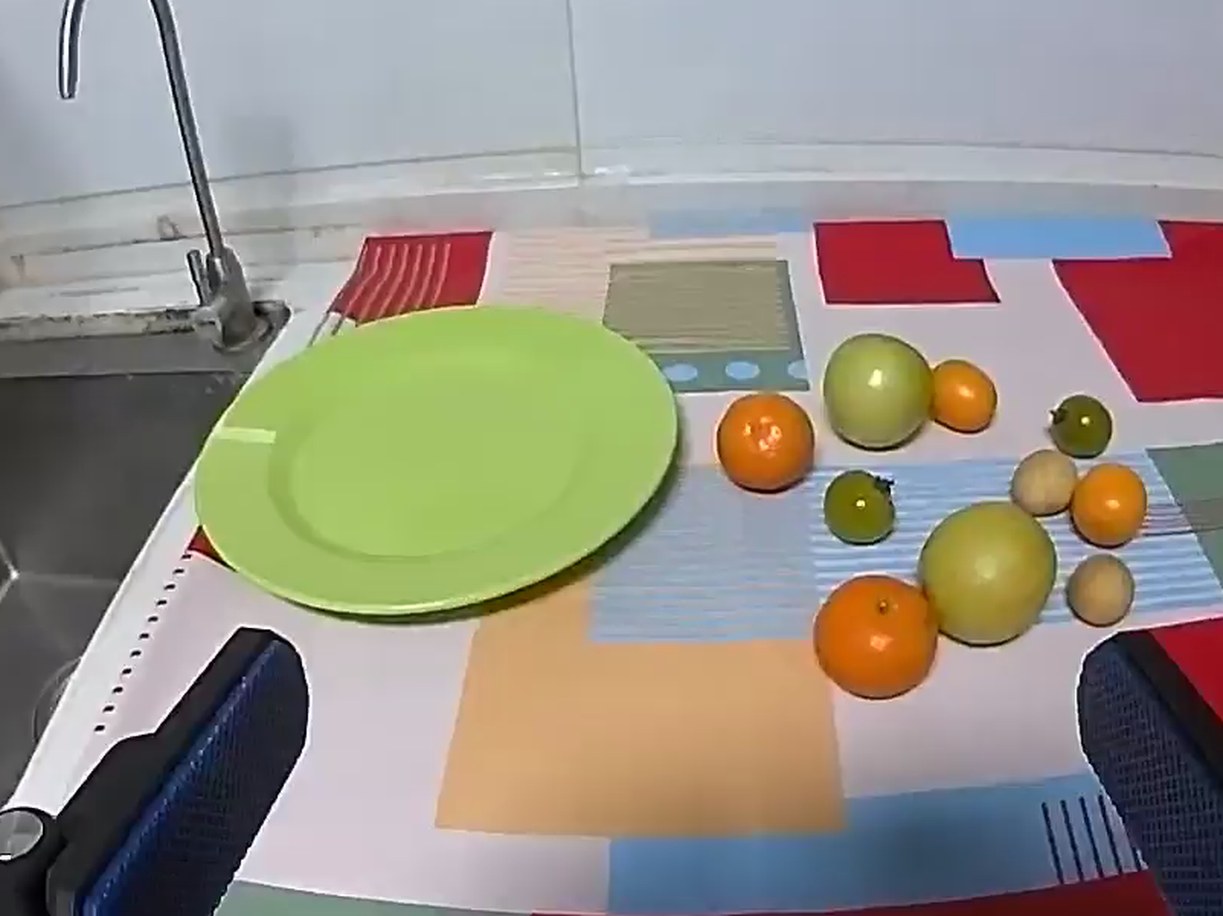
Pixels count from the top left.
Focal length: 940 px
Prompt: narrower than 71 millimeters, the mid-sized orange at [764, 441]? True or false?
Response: True.

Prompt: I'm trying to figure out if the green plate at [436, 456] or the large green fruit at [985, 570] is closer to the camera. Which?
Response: The large green fruit.

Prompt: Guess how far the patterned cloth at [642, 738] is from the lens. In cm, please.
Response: 29.5 centimeters.

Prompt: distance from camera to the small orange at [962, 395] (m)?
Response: 0.422 meters.

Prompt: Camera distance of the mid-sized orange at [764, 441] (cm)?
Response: 38.6 centimeters.

